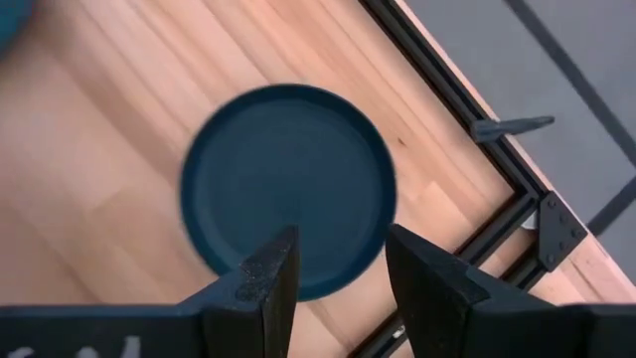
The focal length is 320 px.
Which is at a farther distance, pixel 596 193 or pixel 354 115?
pixel 596 193

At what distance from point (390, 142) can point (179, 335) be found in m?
0.331

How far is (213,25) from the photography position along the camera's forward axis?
33.2 centimetres

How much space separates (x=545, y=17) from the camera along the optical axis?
137.9 cm

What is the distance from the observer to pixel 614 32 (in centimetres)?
142.6

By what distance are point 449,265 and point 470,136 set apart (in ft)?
1.062

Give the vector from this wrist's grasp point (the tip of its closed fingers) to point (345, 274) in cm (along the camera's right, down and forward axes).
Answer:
(1.8, 7.3, 20.5)

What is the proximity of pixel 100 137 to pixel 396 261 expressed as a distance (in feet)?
1.053

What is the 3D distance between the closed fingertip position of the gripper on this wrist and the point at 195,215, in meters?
0.220

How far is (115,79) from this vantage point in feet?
1.032

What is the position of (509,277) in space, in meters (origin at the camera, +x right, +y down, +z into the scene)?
(0.207, 0.103, 0.342)

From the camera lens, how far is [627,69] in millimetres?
1424

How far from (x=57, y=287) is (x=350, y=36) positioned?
1.245 ft

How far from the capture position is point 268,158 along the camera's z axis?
1.055 ft

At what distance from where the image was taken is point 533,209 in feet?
1.113

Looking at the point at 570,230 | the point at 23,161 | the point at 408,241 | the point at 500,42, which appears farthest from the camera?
the point at 500,42

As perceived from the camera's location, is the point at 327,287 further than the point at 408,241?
Yes

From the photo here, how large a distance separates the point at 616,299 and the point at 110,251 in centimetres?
54.5

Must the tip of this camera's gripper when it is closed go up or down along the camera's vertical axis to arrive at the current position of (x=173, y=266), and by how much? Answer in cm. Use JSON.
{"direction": "down", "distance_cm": 6.3}

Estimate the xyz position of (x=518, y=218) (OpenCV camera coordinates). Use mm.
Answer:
(214, 39, 338)

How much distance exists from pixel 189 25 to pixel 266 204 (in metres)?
0.200

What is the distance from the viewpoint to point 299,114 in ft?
1.056

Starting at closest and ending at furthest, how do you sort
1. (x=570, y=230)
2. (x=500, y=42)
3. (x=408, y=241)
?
(x=408, y=241) → (x=570, y=230) → (x=500, y=42)

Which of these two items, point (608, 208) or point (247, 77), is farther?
point (608, 208)

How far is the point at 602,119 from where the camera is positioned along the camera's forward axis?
1390 mm

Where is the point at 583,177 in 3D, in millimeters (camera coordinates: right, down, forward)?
(1141, -15, 1359)

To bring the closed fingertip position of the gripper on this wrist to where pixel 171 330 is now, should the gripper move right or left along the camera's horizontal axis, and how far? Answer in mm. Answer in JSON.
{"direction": "left", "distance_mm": 26}
